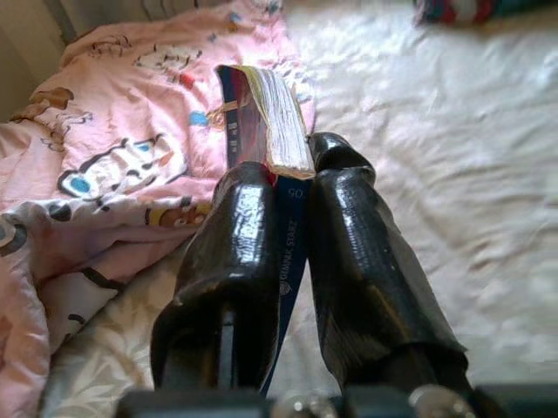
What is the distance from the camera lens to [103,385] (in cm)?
30.2

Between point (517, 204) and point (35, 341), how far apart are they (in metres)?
0.50

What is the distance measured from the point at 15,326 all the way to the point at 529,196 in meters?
0.54

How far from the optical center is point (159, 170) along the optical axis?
19.82 inches

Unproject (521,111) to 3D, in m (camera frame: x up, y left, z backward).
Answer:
(0.144, -0.373, -0.519)

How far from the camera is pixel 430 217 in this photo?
1.297ft

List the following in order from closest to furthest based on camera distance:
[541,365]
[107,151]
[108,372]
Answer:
[541,365] → [108,372] → [107,151]

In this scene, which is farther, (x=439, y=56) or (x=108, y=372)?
(x=439, y=56)

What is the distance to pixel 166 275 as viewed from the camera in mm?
384

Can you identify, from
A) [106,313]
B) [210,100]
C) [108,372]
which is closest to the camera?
[108,372]

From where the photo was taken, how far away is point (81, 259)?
0.35 metres

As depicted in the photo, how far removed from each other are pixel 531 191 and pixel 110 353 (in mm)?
486

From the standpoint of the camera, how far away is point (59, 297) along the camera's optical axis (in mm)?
333

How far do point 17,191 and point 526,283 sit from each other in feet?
2.16

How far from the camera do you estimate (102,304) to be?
35.3 centimetres

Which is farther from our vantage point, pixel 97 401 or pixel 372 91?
pixel 372 91

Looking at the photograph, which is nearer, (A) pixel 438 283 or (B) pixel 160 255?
(A) pixel 438 283

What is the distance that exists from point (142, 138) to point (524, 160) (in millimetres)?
567

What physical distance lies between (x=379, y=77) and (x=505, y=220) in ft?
1.32

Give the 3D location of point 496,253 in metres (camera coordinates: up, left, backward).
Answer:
(-0.048, -0.222, -0.345)

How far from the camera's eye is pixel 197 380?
0.06 metres

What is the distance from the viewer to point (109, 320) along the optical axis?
1.145 feet

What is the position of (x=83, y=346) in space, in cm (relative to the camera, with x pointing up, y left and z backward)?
(-13.5, 18.5, -33.1)
